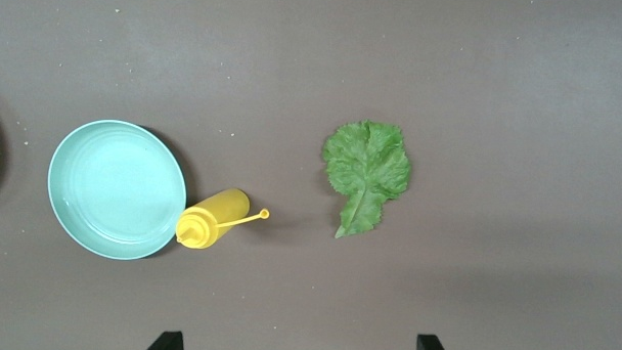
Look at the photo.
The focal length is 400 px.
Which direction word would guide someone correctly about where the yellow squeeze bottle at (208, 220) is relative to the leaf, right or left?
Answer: left
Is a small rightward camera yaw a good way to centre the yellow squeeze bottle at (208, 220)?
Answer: no
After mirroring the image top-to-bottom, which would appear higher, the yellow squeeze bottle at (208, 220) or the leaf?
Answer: the yellow squeeze bottle
